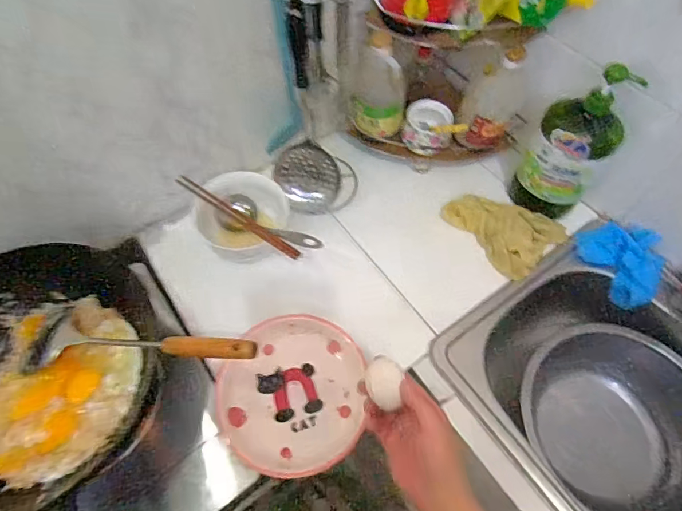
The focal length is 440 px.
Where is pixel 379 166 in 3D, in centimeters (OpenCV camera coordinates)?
(7.3, -16.9, 82.5)

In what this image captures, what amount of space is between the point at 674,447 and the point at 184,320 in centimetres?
78.0

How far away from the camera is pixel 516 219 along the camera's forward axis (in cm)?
73.7

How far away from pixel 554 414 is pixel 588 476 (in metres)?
0.100

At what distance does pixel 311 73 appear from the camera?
2.031 feet

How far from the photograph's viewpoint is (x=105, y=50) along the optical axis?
534 mm

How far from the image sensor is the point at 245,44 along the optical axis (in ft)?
2.083

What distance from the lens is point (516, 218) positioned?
74.0 centimetres

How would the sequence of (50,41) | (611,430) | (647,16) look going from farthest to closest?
(611,430) → (647,16) → (50,41)

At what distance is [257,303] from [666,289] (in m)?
0.660

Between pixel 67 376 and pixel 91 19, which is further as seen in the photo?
pixel 67 376

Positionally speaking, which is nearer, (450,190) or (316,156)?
(316,156)

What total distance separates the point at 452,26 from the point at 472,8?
0.048 metres

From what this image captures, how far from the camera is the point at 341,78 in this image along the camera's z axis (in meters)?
0.637

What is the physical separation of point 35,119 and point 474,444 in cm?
70.3

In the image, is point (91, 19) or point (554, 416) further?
point (554, 416)

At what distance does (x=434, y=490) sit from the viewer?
438 mm

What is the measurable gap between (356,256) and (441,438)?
35.4cm

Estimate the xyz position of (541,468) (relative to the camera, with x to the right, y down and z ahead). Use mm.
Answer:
(261, 277, 598)

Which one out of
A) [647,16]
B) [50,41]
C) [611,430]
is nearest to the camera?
[50,41]

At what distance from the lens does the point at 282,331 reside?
662mm

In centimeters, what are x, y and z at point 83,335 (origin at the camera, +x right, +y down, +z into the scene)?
(-33.9, 10.4, 58.5)

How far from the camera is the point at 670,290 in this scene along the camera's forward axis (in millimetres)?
719
